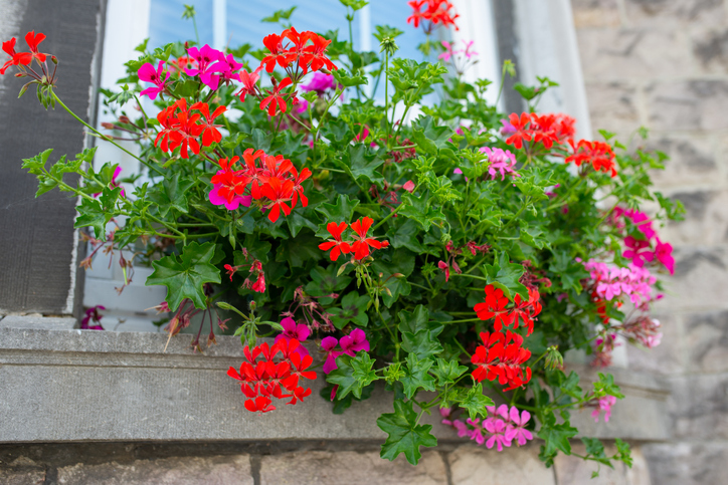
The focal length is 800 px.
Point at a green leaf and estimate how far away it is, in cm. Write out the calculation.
Position in the image: (186, 274)
Endpoints: (147, 285), (214, 254)
Size in the image = sqrt((214 - 147)**2 + (285 - 254)**2) = 74 px
Physical size ~ 7.4 cm
Distance from the camera = focal length * physical size / size in the image = 800 * 7.4 / 74 = 80.0 cm
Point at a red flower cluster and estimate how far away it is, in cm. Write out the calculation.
Position in the image: (261, 182)
Endpoints: (215, 174), (303, 190)
Size in the image = sqrt((303 - 215)**2 + (190 - 174)**2) = 89 px
Physical size ~ 8.7 cm
Distance from the camera = focal length * physical size / size in the image = 800 * 8.7 / 89 = 78.2 cm
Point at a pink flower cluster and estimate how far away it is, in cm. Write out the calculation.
Position in the image: (493, 427)
Endpoints: (442, 423), (532, 434)
Size in the image = sqrt((532 - 442)**2 + (434 - 423)**2) = 91 px
Physical size ~ 10.9 cm
Distance from the camera = focal length * physical size / size in the image = 800 * 10.9 / 91 = 95.8 cm
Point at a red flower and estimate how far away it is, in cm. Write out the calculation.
Position in the image: (502, 359)
Endpoints: (481, 338), (529, 380)
Size in the image = sqrt((529 - 481)**2 + (380 - 338)**2) = 64 px
Physical size ~ 6.7 cm
Distance from the camera = focal length * physical size / size in the image = 800 * 6.7 / 64 = 83.8 cm
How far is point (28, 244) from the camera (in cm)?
93.1
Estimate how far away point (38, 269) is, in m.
0.932
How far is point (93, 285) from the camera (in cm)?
103.9
